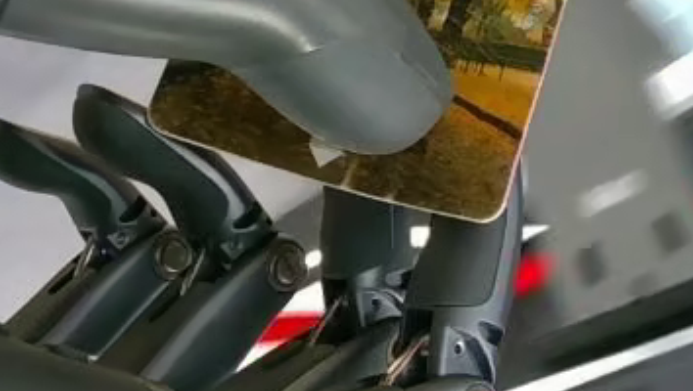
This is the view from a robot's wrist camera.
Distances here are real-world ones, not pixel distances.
Pixel <533, 333> lies at a distance from pixel <574, 59> of about 35.7 cm.
The distance from pixel <674, 313> to pixel <601, 120> is 26.3 cm.
In camera coordinates, pixel <572, 251> has a depth of 102.2 cm.
Pixel <574, 59> is at a depth of 108.0 cm.
The range from the camera to pixel <601, 120> is 104.5 cm.
